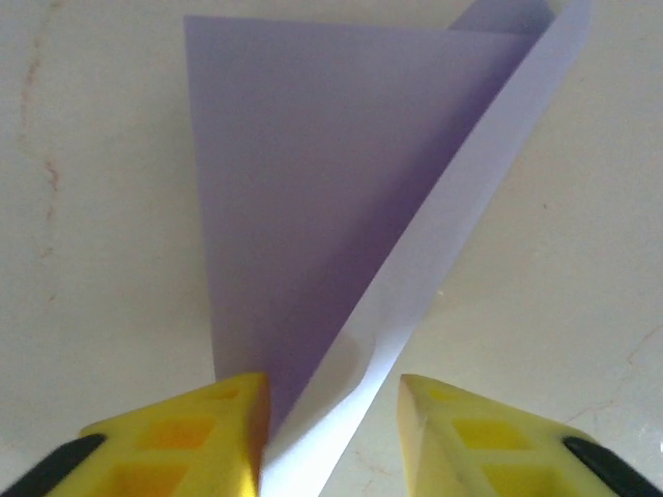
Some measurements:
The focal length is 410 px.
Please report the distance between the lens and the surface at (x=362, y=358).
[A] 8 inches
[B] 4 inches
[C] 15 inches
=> [B] 4 inches
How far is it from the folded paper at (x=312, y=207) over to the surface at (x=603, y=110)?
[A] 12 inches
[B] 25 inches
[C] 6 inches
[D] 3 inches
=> [D] 3 inches
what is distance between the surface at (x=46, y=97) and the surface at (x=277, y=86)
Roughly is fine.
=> 2 inches
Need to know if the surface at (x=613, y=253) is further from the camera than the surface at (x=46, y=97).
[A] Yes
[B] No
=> [A] Yes
